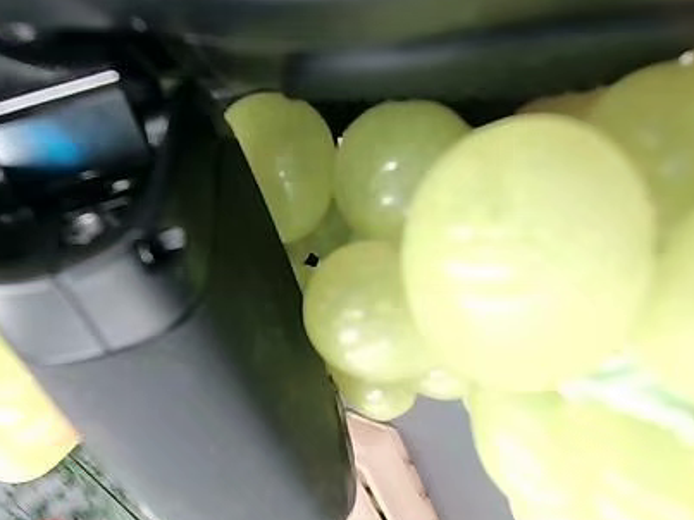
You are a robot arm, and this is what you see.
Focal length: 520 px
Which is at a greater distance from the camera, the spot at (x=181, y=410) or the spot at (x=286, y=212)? the spot at (x=286, y=212)
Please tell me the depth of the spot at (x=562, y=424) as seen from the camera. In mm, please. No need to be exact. ~72 mm
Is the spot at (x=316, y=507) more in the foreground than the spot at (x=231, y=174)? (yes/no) no
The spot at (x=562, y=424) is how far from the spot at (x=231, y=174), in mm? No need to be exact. ~56 mm
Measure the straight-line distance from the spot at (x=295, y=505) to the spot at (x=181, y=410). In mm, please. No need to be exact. ~34 mm
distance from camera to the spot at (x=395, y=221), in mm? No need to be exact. ~82 mm
